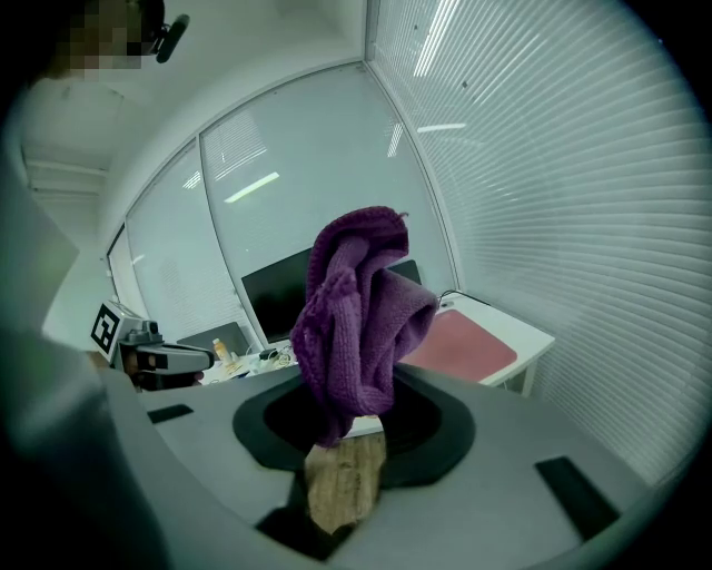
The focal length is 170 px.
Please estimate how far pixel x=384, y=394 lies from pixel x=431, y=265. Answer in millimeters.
Approximately 915 mm
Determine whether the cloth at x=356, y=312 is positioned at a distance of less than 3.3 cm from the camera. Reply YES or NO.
NO
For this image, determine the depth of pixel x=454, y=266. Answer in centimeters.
Approximately 86.8 cm
